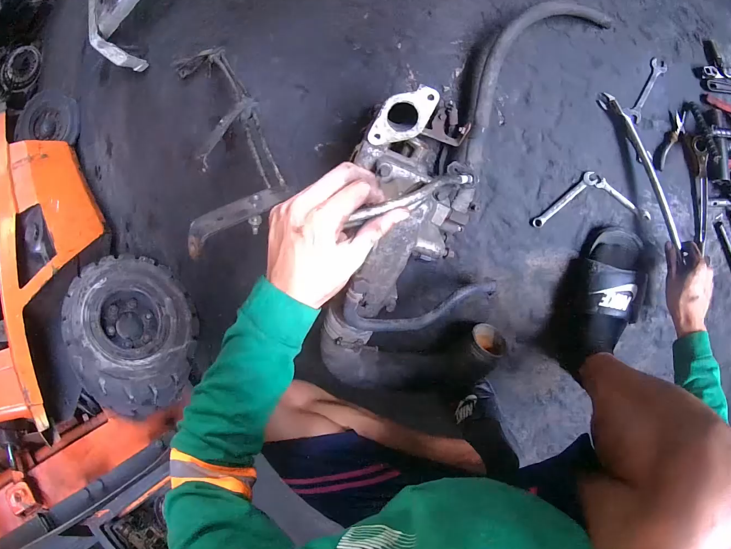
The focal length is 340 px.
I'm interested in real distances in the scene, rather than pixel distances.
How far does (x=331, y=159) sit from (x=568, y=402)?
70.5cm

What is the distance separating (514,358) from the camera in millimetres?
612

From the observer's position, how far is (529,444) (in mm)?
685

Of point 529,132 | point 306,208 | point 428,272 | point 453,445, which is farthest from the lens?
point 428,272

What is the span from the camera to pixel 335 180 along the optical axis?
0.899 ft

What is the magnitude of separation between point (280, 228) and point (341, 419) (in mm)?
343

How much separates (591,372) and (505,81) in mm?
482

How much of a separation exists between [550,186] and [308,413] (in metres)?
0.523

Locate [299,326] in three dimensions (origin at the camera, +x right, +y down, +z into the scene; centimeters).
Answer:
(-6.0, 4.5, 29.8)

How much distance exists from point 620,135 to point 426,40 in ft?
1.172

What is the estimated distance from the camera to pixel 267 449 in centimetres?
45.3

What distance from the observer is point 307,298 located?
29.1 centimetres

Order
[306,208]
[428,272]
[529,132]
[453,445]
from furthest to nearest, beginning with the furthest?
[428,272]
[453,445]
[529,132]
[306,208]

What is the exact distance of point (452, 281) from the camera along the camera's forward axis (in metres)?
0.595

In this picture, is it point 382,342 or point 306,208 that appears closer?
point 306,208

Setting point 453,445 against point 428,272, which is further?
point 428,272

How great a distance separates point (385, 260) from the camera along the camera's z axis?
0.418 m

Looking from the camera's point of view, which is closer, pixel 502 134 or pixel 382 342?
pixel 502 134

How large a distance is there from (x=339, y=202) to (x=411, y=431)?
0.422m

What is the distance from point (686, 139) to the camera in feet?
1.066

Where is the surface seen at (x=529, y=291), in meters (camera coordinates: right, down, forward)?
(0.290, 0.030, 0.552)

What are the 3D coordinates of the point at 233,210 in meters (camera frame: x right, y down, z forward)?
(-0.116, -0.054, 0.276)

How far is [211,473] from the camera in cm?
26.9
